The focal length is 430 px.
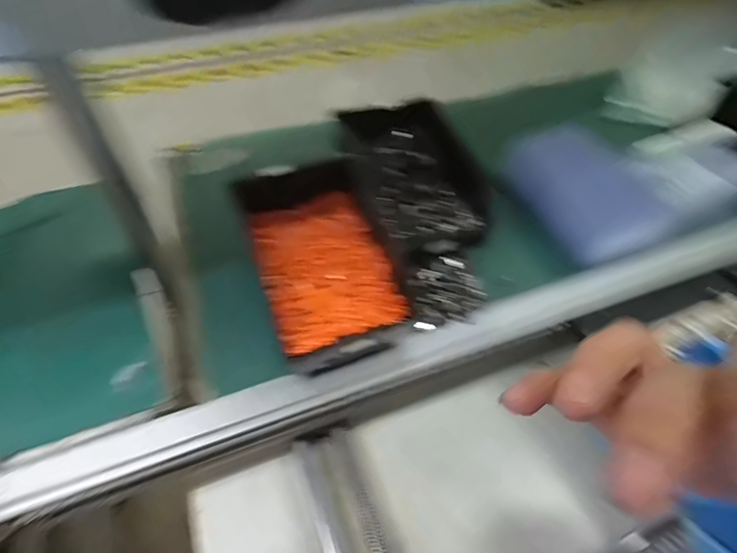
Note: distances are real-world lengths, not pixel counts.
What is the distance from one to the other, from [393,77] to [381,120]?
774 millimetres

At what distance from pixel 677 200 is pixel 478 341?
365 mm

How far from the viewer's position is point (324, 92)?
159.7 centimetres

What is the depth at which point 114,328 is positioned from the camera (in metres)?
0.696

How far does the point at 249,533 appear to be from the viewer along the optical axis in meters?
0.479

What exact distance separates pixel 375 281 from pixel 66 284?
19.93 inches

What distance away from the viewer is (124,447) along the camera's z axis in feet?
1.413

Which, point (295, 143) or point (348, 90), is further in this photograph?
point (348, 90)

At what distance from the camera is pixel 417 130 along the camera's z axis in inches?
24.20

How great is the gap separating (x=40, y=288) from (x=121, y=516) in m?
0.453

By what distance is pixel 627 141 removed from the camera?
0.848 m

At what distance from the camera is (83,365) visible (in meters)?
0.660

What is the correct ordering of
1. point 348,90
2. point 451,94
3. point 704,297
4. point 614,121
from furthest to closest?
point 348,90, point 451,94, point 614,121, point 704,297

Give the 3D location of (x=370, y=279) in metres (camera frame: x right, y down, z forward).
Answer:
(0.003, 0.003, 0.495)

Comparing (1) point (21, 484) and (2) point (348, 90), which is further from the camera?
(2) point (348, 90)

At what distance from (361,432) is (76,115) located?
0.458 m

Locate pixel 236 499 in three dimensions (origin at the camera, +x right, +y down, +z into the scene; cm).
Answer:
(-15.4, 26.0, 50.1)

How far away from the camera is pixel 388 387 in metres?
0.493

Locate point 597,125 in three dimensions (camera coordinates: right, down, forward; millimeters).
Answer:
(433, -284, 828)

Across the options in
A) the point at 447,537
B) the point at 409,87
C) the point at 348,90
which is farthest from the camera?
the point at 348,90

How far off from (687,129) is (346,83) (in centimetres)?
107.9

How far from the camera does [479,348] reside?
1.683ft

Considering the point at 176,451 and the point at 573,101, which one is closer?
the point at 176,451
